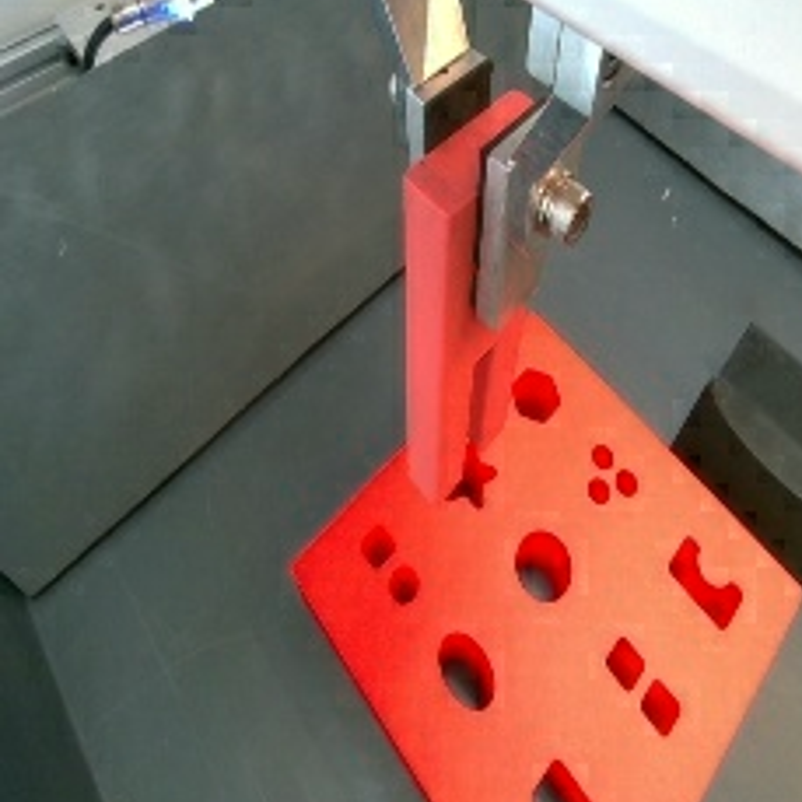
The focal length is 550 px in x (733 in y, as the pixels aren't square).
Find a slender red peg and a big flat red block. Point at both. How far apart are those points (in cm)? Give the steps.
Slender red peg: at (439, 330), depth ~ 14.4 cm
Big flat red block: at (562, 642), depth ~ 32.5 cm
Difference in the image plane ~ 14.8 cm
Depth difference = 32.5 - 14.4 = 18.1 cm
Total distance = sqrt(difference in the image plane**2 + depth difference**2) = sqrt(14.8**2 + 18.1**2) = 23.4 cm
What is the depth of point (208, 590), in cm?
38.4
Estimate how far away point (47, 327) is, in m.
0.333
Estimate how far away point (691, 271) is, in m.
0.523
